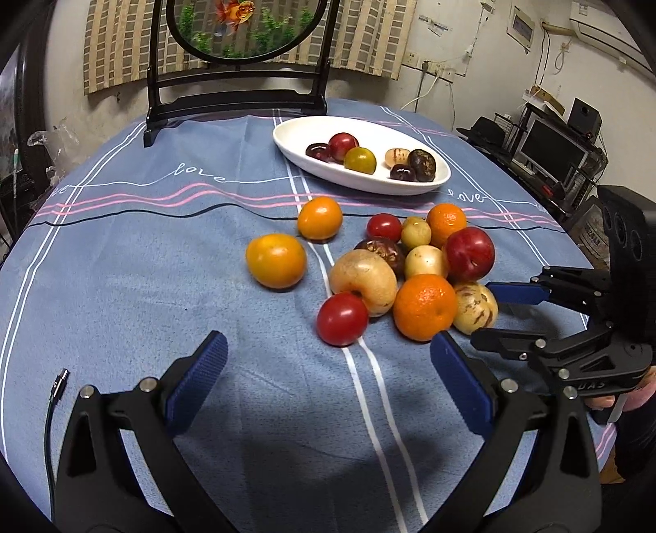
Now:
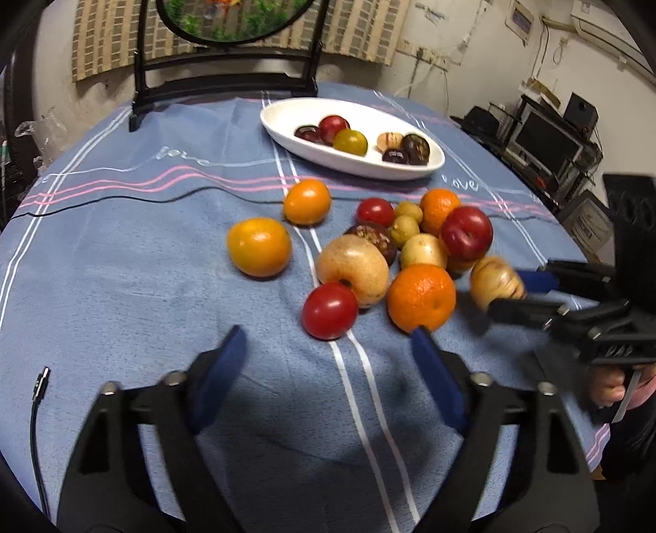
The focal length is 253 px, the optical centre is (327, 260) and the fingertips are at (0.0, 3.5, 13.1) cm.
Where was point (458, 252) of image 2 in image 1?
[459, 263]
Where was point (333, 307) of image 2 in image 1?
[345, 316]
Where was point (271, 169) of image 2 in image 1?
[284, 186]
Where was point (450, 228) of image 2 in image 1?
[454, 246]
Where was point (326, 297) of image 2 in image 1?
[338, 306]
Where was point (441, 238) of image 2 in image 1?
[444, 251]
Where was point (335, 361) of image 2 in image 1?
[347, 365]
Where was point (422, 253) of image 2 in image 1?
[423, 264]
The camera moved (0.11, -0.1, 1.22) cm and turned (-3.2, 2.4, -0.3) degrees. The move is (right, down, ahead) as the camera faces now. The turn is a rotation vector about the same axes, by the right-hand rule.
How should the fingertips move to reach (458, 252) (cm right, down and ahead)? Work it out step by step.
Same point in image 1: (459, 263)
Lens distortion: too large to triangulate
Depth by eye ~ 14.2 cm
Right of the camera ~ 8.1 cm
Down from the camera ~ -0.5 cm
Offset = (right, down, depth) - fingertips = (8.1, -0.5, 14.2) - (0.0, 3.5, 13.1) = (8.1, -4.0, 1.1) cm
Between the fingers? no
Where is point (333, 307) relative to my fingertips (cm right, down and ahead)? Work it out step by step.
Same point in image 1: (345, 316)
Lens distortion: small
With the camera's turn undone = (345, 316) rotated by (3.2, -2.4, 0.3) degrees = (334, 301)
Disparity in y = 301 - 307 = -6 px, too small to triangulate
Depth by eye ~ 12.6 cm
Right of the camera = (x - centre x) * depth / focal length = (333 - 327) * 12.6 / 253 = 0.3 cm
Down from the camera = (y - centre y) * depth / focal length = (307 - 260) * 12.6 / 253 = 2.3 cm
Offset = (right, down, depth) - fingertips = (0.3, 2.3, 12.6) - (0.0, 3.5, 13.1) = (0.3, -1.2, -0.5) cm
Between the fingers? maybe
